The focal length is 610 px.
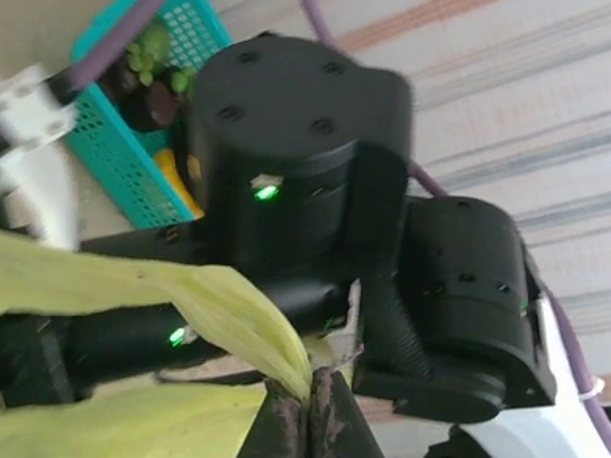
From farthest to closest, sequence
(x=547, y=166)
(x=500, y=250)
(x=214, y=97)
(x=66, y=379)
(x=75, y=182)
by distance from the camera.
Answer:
(x=547, y=166), (x=75, y=182), (x=500, y=250), (x=66, y=379), (x=214, y=97)

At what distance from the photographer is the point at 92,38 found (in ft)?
1.781

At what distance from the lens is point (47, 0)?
0.641m

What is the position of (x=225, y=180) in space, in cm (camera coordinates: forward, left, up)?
(18.0, 2.4, 1.4)

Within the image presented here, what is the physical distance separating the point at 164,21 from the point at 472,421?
24.48 inches

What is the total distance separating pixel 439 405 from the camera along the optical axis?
0.758 ft

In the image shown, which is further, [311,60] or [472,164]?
[472,164]

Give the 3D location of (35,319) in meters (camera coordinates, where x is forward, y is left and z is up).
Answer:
(0.184, 0.081, -0.027)

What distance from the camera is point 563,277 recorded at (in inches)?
30.78

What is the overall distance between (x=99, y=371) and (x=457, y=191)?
671mm

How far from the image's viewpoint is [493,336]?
22.2cm

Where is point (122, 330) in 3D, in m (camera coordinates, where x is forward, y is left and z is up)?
(0.215, 0.064, -0.035)

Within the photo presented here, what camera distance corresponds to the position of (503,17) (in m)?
0.754

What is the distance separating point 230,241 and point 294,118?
0.054 metres

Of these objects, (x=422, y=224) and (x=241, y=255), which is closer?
(x=241, y=255)

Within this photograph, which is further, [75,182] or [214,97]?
[75,182]

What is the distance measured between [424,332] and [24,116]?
155 millimetres

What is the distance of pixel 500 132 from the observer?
2.565 feet

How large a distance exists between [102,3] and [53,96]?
2.021 feet

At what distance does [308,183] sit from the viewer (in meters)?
0.175

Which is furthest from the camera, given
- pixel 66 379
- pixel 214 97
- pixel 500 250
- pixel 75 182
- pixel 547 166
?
pixel 547 166

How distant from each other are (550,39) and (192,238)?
65.6cm

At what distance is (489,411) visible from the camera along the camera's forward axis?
230 millimetres
